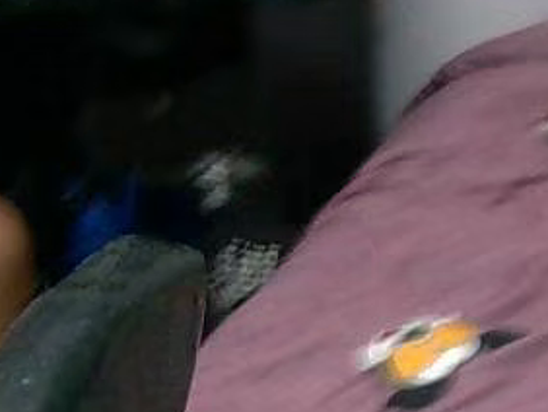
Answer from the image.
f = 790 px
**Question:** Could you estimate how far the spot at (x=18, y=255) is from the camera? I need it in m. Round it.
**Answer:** 0.91 metres

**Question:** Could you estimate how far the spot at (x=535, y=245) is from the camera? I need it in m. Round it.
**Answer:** 0.77 metres

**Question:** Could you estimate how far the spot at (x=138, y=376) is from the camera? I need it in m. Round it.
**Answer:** 0.08 metres

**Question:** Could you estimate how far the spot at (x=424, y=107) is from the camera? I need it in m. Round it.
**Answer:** 1.10 metres

